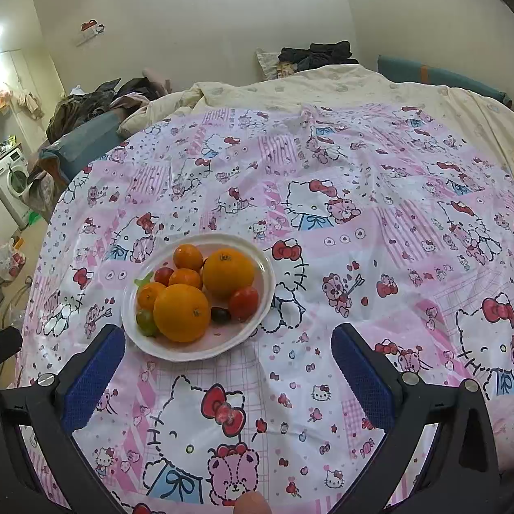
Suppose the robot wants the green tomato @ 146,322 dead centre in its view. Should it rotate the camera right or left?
left
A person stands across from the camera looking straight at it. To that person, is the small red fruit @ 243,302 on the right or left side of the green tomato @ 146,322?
left
